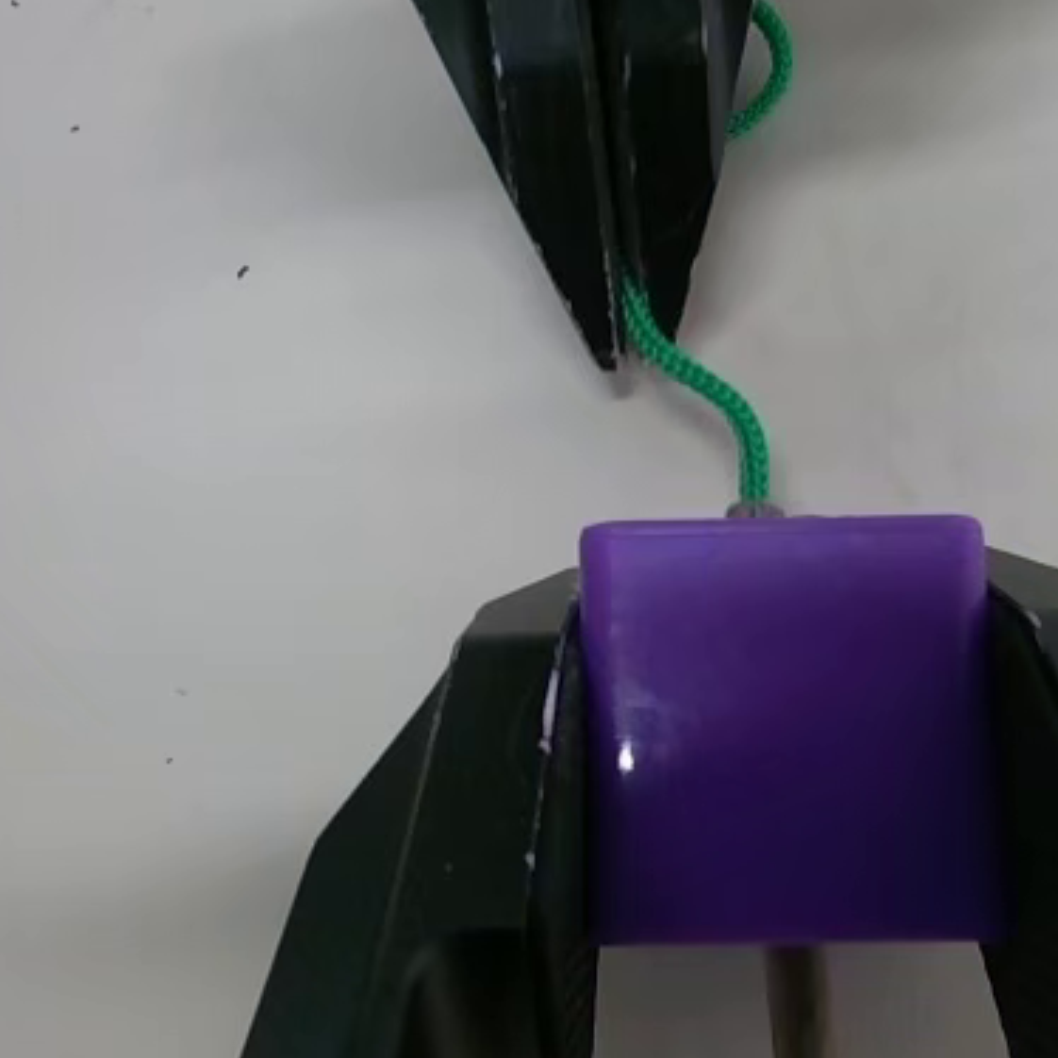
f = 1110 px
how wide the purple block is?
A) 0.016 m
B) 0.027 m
B) 0.027 m

